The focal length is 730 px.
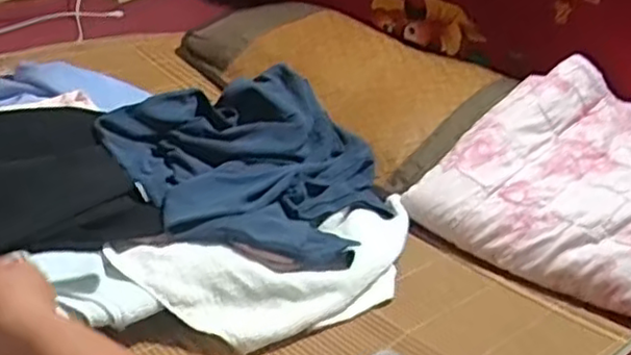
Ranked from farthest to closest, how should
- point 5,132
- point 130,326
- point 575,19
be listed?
point 575,19, point 5,132, point 130,326

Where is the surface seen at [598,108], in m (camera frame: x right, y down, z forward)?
(0.387, -0.094, 1.008)

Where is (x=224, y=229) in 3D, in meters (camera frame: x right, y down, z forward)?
(-0.094, 0.053, 0.745)

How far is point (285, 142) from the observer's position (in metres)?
0.954

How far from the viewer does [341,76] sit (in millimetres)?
1129

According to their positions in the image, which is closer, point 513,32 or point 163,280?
point 163,280

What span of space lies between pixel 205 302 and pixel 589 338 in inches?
14.94

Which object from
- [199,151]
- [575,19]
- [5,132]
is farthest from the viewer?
[575,19]

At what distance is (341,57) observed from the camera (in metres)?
1.155

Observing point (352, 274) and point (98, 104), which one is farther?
point (98, 104)

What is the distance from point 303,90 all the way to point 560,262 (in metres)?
0.446

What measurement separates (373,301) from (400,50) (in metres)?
0.567

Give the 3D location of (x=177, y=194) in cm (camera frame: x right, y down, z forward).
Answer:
(-15.0, 1.8, 78.7)

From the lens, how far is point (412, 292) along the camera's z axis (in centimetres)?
76.8

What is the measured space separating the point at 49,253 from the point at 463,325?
40.5cm

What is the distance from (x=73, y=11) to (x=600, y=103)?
38.60 inches

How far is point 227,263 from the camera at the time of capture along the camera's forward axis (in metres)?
0.726

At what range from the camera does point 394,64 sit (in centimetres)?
114.1

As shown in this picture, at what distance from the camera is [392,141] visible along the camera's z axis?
1.020 metres

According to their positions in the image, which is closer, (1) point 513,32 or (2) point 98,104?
(2) point 98,104

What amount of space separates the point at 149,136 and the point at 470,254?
0.403 meters

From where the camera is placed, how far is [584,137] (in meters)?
0.942

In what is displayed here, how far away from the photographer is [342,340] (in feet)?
2.315
